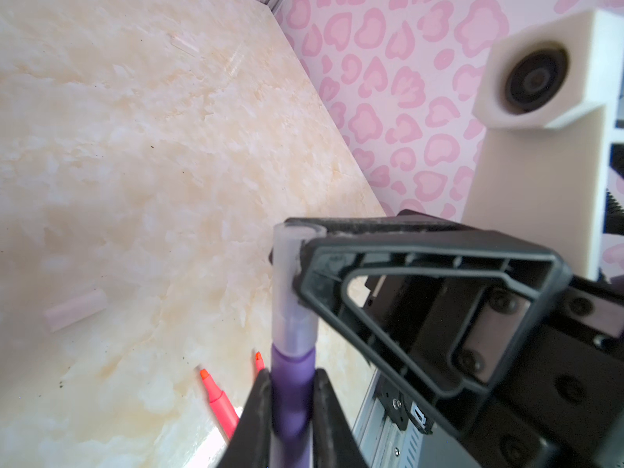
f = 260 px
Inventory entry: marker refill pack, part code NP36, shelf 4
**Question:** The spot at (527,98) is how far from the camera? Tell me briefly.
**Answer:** The scene depth at the spot at (527,98) is 4 inches.

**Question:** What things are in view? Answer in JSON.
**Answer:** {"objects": ["black gripper", "purple marker", "red-orange markers", "loose caps", "marbled tabletop", "pink heart-patterned surface"]}

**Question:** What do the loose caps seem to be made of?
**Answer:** Translucent plastic

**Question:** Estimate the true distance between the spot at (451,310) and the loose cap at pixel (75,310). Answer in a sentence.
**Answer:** The distance separating the spot at (451,310) and the loose cap at pixel (75,310) is roughly 10 inches.

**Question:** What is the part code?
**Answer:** NP36

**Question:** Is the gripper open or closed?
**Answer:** It is closed on something it is holding.

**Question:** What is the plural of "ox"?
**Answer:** Oxen

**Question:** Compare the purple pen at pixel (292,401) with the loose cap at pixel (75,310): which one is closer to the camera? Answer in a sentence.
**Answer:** Comparing the purple pen at pixel (292,401) and the loose cap at pixel (75,310), the smaller distance from the camera belongs to the purple pen.

